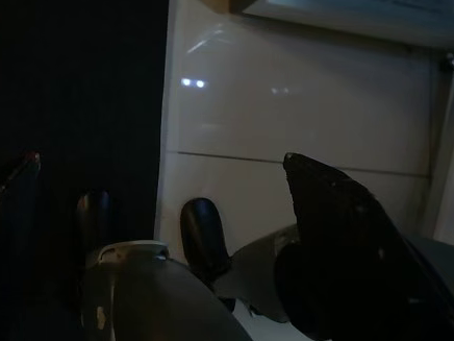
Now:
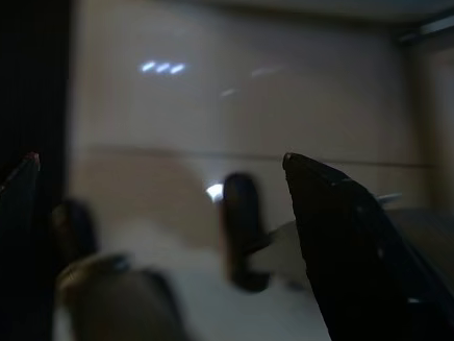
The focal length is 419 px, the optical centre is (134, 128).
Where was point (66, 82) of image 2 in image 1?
[158, 89]
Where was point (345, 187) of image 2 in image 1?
on the gripper
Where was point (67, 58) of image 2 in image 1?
[159, 67]
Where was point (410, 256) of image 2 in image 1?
on the gripper
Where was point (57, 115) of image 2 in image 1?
[150, 118]
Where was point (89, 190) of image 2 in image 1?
[175, 190]
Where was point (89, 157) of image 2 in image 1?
[176, 159]
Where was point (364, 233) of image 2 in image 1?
on the gripper
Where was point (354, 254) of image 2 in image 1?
on the gripper
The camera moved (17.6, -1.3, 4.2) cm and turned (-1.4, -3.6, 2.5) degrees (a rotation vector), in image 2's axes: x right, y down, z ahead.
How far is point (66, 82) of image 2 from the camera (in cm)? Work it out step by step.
Same point in image 1: (158, 89)
Lens distortion: small
With the camera's turn undone = (158, 89) rotated by (1.4, 3.6, -2.5) degrees = (183, 77)
Shift in x = 183 - 66 = 117 px
Pixels from centre = 183 - 134 = 49 px
Depth = (focal length × move right - pixels from centre × move ahead) / shift = (419 × 17.6 - 49 × 4.2) / 117 = (7374.4 - 205.8) / 117 = 7168.6 / 117 = 61.3 cm
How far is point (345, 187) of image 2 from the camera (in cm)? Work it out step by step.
Same point in image 1: it moves with the camera, so can't triangulate
Depth by eye ≈ 8.5 cm
